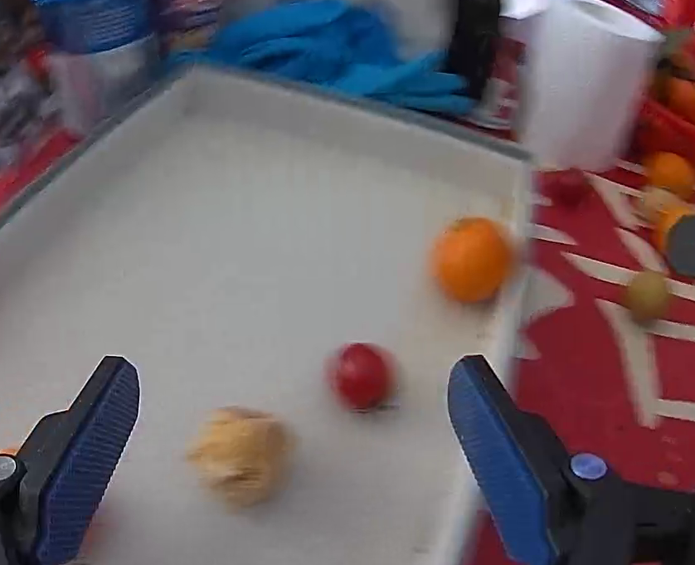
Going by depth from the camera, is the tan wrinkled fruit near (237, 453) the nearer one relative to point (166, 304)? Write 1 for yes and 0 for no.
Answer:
1
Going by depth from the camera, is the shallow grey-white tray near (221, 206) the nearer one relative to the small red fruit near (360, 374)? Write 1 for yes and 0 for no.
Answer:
0
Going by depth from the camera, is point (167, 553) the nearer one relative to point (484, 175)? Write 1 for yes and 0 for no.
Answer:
1
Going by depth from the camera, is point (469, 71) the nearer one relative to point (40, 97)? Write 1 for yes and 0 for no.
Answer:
0
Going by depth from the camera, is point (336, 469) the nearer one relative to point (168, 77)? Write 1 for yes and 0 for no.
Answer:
1
